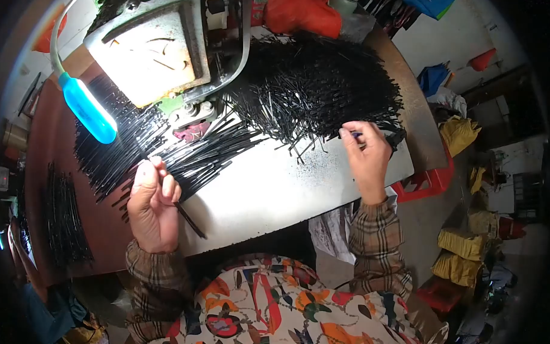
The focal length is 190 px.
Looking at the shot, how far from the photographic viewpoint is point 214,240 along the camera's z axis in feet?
0.937

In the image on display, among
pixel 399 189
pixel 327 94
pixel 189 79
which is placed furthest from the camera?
pixel 399 189

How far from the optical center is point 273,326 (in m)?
0.179

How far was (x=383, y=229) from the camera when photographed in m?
0.256

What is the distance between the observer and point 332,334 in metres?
0.151

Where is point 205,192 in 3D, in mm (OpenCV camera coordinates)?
(-118, 34, 297)

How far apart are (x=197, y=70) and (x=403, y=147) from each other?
0.485m

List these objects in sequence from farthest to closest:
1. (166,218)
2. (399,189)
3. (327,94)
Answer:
1. (399,189)
2. (327,94)
3. (166,218)

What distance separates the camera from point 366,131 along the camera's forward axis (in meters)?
0.265

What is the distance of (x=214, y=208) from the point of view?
0.964 ft

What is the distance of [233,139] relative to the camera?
1.035ft

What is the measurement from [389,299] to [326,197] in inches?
8.66

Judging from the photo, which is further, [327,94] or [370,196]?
[327,94]

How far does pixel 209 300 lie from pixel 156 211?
17.0cm

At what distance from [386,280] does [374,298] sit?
4.4 centimetres

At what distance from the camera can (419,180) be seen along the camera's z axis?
4.149 feet

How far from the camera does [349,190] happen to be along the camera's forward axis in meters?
0.342

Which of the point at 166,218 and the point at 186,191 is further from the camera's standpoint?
the point at 186,191

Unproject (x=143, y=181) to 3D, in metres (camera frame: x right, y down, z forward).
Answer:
(-0.162, 0.008, 0.187)

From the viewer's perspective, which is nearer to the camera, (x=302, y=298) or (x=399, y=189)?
(x=302, y=298)

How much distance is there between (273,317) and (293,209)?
18.2 centimetres

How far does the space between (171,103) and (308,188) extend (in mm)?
300

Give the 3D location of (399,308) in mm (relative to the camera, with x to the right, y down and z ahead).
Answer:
(192, 202, 173)
